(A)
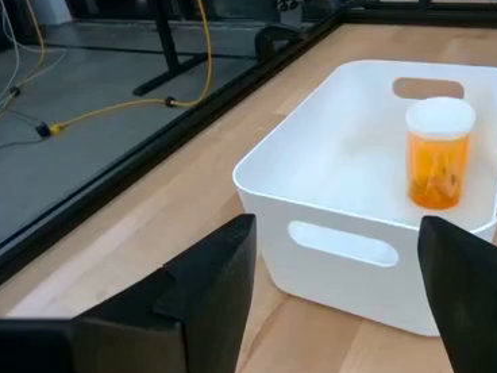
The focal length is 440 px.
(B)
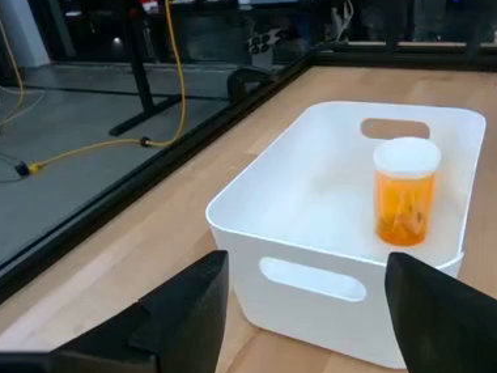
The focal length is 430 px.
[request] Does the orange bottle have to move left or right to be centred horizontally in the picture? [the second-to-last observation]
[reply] Left
